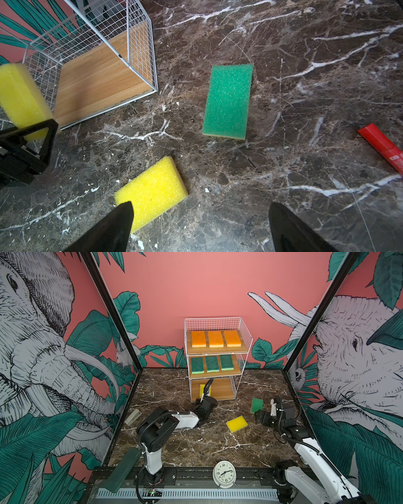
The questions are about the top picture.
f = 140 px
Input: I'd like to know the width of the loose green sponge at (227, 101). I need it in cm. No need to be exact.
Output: About 7 cm.
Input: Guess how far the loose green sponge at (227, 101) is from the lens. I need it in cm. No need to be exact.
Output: Roughly 23 cm.
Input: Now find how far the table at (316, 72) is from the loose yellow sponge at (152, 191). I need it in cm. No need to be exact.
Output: It comes to 31 cm.
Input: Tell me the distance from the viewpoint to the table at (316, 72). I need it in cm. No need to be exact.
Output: Close to 22 cm.
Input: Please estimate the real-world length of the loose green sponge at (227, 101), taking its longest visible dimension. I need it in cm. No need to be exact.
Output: Estimated 12 cm.
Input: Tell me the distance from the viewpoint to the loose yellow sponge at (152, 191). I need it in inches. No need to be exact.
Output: It's roughly 9 in from the lens.
